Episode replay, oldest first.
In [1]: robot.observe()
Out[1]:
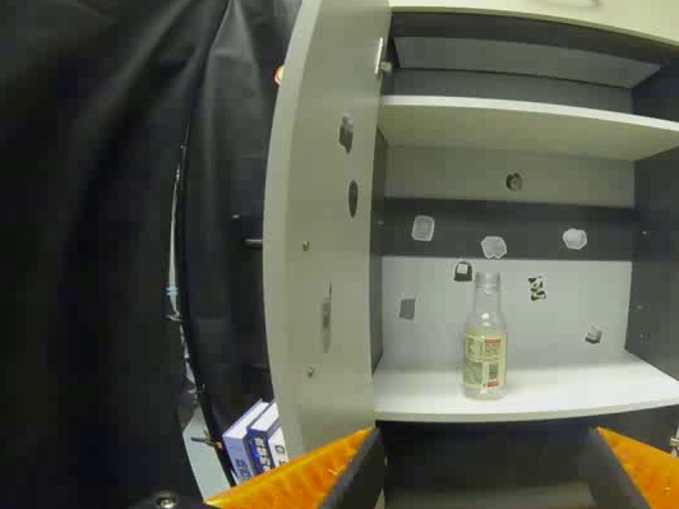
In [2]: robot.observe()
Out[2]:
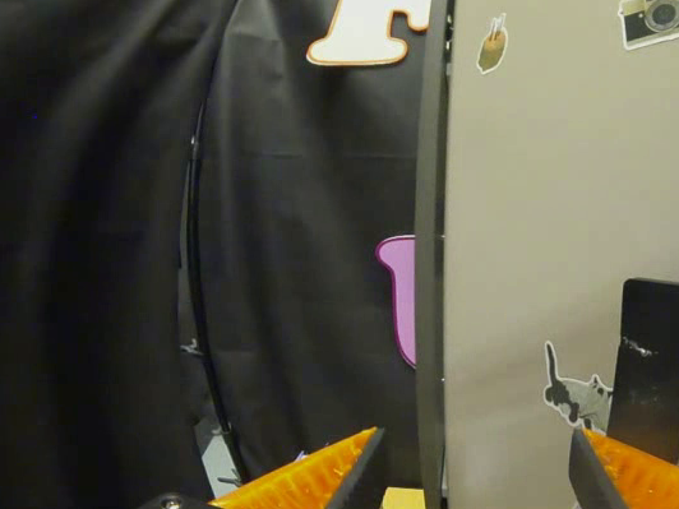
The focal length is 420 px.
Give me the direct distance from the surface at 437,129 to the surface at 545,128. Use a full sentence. The distance from the surface at 437,129 to the surface at 545,128 is 112 millimeters.
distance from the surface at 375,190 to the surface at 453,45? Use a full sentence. The surface at 375,190 and the surface at 453,45 are 388 millimeters apart.
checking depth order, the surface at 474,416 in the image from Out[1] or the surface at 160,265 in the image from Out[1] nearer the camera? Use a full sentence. Depth-wise, of the surface at 474,416 in the image from Out[1] and the surface at 160,265 in the image from Out[1], the nearer is the surface at 474,416 in the image from Out[1].
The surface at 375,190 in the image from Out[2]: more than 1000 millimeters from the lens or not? no
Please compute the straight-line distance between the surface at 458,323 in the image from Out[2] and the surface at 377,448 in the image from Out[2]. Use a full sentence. The Euclidean distance from the surface at 458,323 in the image from Out[2] to the surface at 377,448 in the image from Out[2] measures 179 millimeters.
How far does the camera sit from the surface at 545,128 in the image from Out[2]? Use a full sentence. The surface at 545,128 in the image from Out[2] appears at a camera distance of 194 millimeters.
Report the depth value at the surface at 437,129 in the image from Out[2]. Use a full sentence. The surface at 437,129 in the image from Out[2] sits 295 millimeters from the camera.
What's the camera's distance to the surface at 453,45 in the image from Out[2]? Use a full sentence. Measured from the camera, the surface at 453,45 in the image from Out[2] is 289 millimeters away.
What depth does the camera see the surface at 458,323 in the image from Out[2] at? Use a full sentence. Measured from the camera, the surface at 458,323 in the image from Out[2] is 287 millimeters away.
